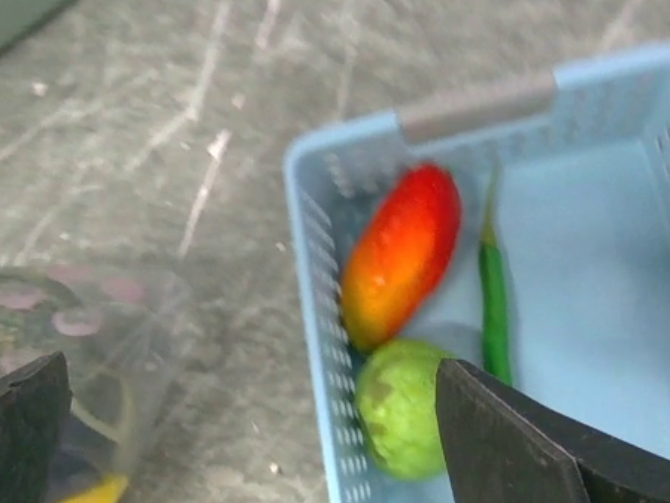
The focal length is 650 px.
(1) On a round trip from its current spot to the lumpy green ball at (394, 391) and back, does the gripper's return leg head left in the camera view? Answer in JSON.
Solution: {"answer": "yes"}
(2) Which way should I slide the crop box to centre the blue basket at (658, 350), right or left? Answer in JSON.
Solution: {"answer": "right"}
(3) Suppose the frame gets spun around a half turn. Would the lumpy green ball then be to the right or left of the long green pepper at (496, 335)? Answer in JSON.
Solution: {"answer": "right"}
